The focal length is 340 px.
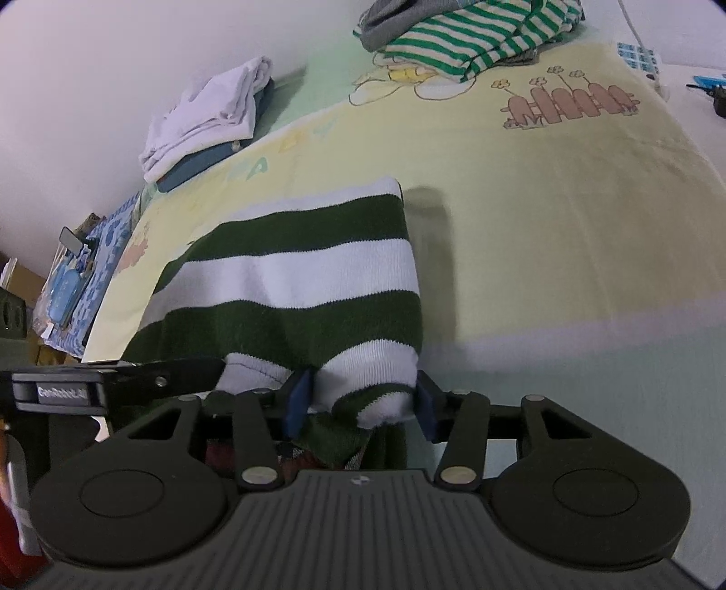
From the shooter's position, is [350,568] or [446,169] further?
[446,169]

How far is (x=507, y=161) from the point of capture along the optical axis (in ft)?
0.69

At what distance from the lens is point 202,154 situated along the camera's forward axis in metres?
0.44

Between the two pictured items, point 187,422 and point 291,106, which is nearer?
point 187,422

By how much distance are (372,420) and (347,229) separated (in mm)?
104

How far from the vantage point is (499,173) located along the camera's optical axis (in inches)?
8.26

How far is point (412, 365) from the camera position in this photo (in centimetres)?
14.0

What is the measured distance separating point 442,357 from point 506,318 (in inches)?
1.52

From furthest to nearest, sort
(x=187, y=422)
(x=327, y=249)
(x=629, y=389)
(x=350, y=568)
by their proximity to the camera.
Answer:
(x=327, y=249), (x=629, y=389), (x=187, y=422), (x=350, y=568)

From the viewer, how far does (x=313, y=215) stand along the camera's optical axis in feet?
0.64

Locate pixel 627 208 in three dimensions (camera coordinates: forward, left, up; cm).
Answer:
(15.2, -15.7, 5.2)

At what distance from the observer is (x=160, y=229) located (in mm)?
448

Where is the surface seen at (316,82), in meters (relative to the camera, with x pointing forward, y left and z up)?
(0.461, 0.076, 0.342)

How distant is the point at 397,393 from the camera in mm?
118

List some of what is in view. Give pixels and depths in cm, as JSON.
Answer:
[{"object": "sweater", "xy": [295, 271], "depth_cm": 17.8}]

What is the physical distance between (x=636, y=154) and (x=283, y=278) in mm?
249

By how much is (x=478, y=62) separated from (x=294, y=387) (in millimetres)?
344

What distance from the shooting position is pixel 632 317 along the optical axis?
12.8 centimetres
